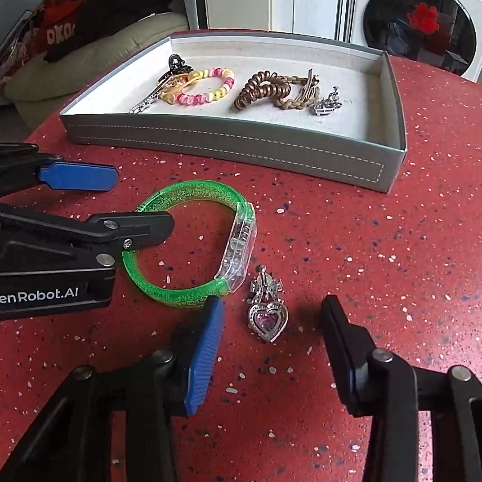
closest between the tray @ x=356, y=145 and the silver heart pendant @ x=266, y=317:
The silver heart pendant
the silver heart pendant @ x=266, y=317 width:
1.7 centimeters
